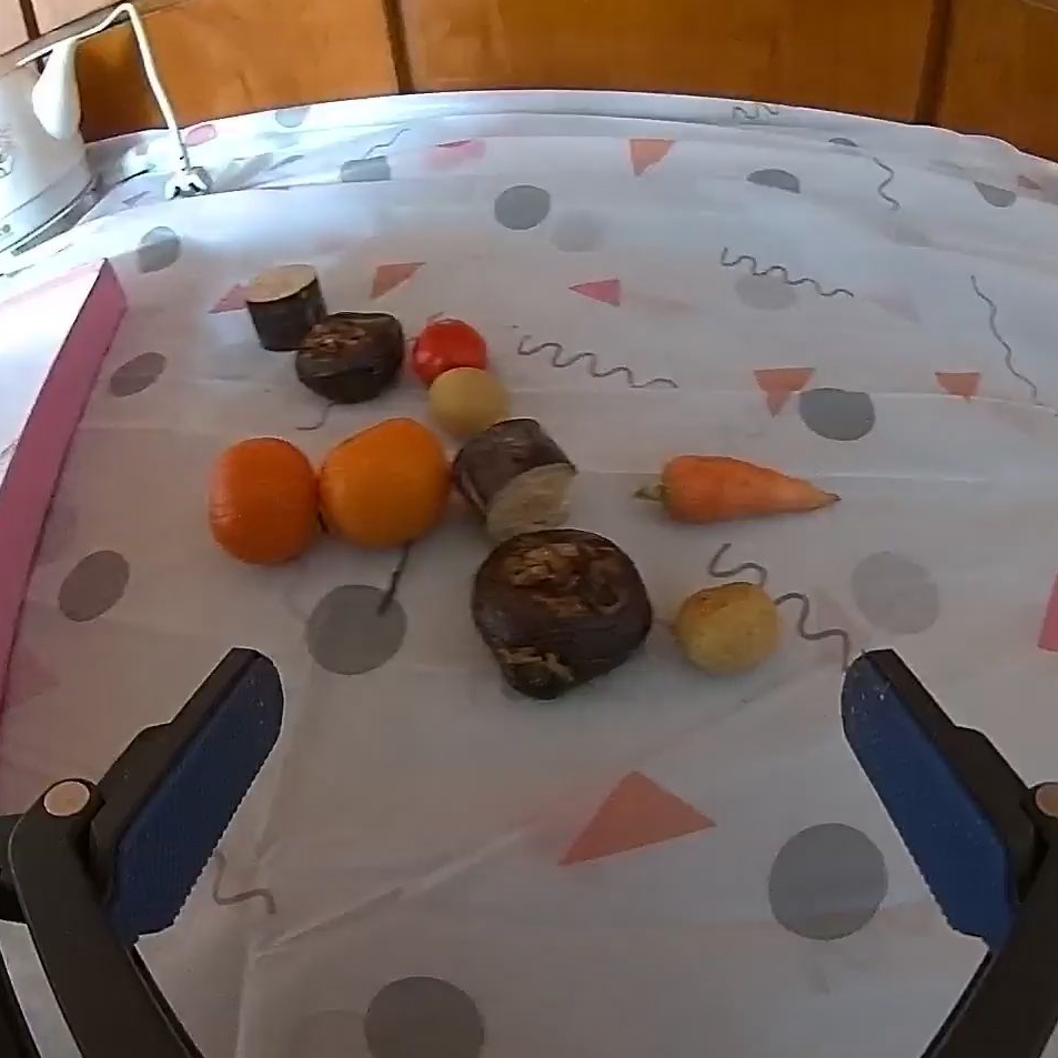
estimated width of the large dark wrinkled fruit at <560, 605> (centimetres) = 4.4
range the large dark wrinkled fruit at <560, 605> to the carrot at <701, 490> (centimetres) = 6.3
